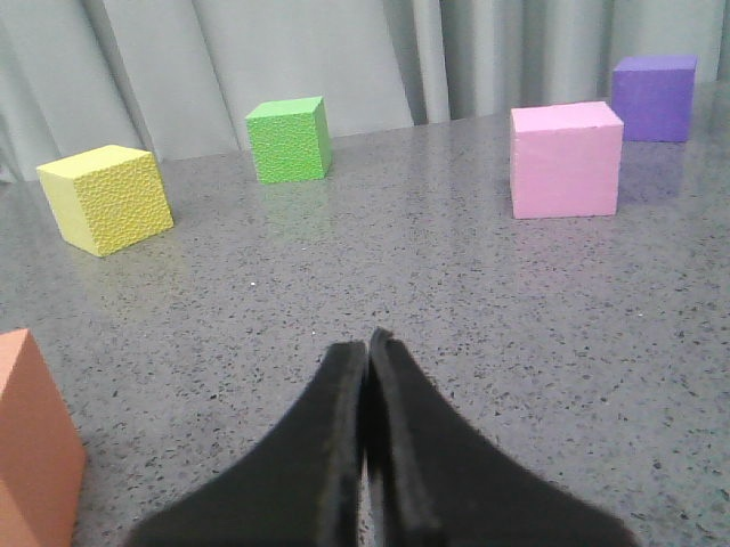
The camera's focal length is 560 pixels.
| deeper object, the surface at (673, 307) vs the surface at (372, 354) | the surface at (673, 307) |
| distance from camera to the surface at (415, 384) | 98 mm |
| camera range to the surface at (496, 194) | 417 mm |
| the surface at (607, 301) distance to camera | 276 mm |
| less depth (the surface at (290, 49) vs the surface at (668, 88)) | the surface at (668, 88) |
| distance the surface at (372, 354) to the surface at (415, 384) | 18 mm |
